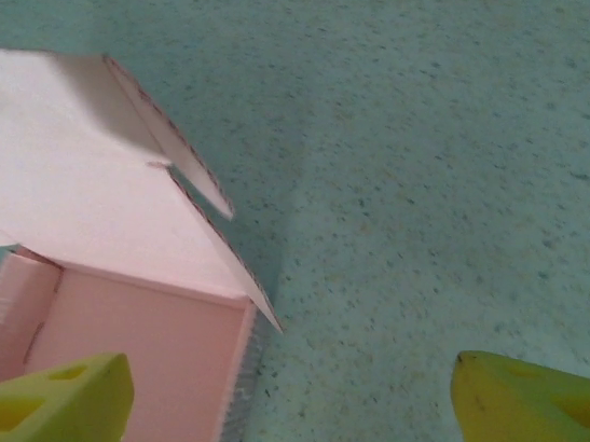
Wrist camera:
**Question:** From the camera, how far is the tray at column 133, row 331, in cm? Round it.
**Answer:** 25

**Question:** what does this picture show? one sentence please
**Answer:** an open pink cardboard box sits on a speckled greenish surface, with two yellow gripper fingers poking in at the bottom corners.

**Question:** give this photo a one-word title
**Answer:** box

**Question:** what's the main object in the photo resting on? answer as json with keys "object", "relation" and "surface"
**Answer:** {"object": "open pink cardboard box", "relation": "on", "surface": "speckled greenish surface"}

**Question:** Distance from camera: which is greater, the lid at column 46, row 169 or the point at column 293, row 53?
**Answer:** point at column 293, row 53

